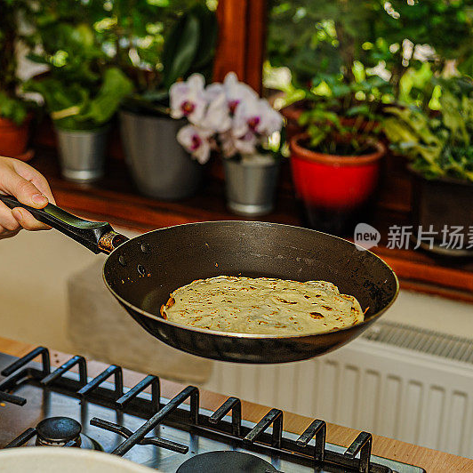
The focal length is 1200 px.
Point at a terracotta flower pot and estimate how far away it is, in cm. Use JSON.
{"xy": [333, 183], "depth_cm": 161.9}
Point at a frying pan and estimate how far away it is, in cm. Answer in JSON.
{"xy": [228, 256], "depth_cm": 126.6}
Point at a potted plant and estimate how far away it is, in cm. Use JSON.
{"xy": [153, 109], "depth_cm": 171.7}
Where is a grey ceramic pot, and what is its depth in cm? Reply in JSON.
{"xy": [158, 156], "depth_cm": 173.2}
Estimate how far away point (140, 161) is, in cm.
175.2
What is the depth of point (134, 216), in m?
1.76
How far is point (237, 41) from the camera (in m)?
1.70
